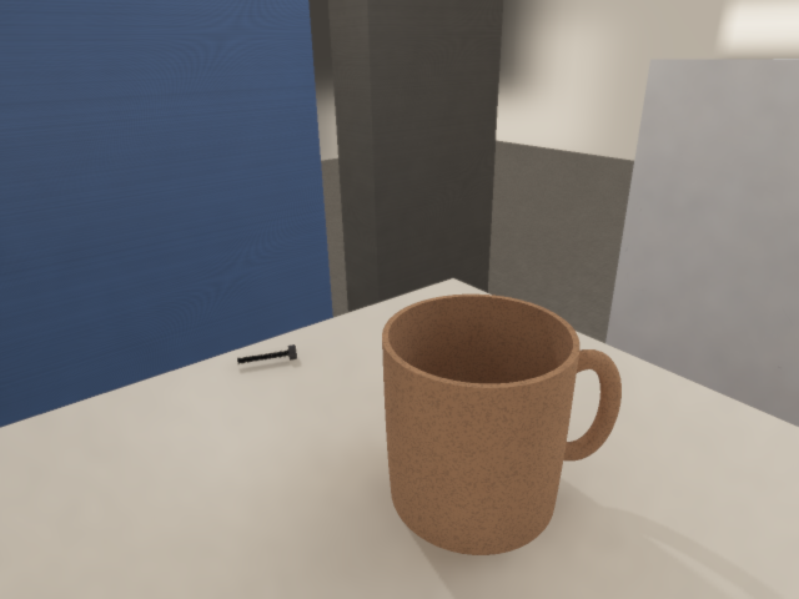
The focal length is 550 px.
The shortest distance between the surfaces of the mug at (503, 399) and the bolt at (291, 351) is 13.3 centimetres.
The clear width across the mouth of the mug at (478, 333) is 8.4 centimetres.
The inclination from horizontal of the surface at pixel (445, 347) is 90°.
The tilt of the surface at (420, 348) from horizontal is 90°.
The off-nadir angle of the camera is 65°.
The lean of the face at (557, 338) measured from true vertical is 0°.
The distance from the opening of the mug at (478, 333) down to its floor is 8.8 centimetres.
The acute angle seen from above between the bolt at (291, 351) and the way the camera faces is 74°.
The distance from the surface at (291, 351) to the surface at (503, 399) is 23.0 centimetres.
